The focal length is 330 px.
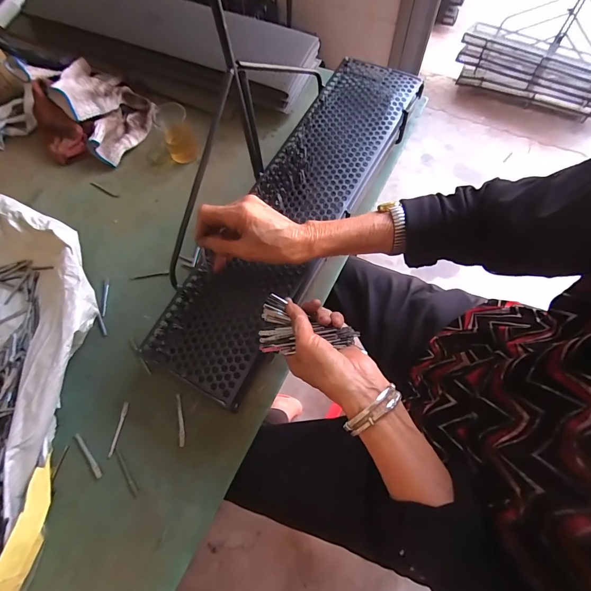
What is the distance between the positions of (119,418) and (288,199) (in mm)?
381

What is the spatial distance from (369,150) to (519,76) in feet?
4.406

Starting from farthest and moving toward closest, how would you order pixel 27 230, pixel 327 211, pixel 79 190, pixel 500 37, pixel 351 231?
pixel 500 37, pixel 79 190, pixel 27 230, pixel 327 211, pixel 351 231

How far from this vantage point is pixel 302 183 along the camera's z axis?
18.91 inches

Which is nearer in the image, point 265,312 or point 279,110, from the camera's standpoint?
point 265,312

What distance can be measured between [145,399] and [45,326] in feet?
0.563

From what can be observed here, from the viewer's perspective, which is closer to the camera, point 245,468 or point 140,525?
point 140,525

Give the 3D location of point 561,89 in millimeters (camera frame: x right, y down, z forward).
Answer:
(1028, -798, 1291)

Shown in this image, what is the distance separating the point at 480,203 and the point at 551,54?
1436mm

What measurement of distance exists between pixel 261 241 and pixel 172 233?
250 mm

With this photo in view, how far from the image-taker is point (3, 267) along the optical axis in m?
0.542

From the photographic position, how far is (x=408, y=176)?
135.0cm

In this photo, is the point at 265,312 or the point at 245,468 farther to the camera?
the point at 245,468

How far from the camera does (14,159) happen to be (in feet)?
2.127

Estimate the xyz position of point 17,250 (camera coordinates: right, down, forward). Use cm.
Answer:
(-45.0, -7.3, 54.1)

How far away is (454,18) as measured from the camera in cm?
184.1

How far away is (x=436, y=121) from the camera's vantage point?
4.662 ft

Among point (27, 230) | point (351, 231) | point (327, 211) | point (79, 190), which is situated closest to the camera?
point (351, 231)

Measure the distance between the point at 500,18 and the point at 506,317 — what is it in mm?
2539

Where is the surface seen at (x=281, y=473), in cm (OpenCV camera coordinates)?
(-2.0, 25.6, 48.0)

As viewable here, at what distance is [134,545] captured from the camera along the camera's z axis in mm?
397

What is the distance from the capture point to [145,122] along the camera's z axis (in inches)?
25.72

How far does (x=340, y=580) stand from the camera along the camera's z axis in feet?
2.823
